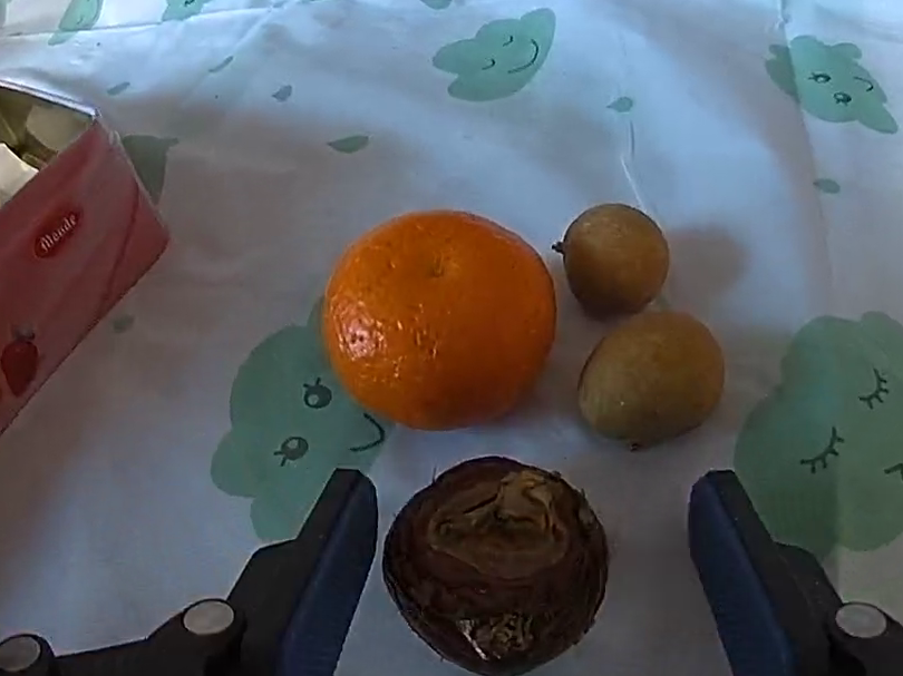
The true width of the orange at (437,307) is 0.047 metres.
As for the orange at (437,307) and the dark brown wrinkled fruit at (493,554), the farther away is the orange.
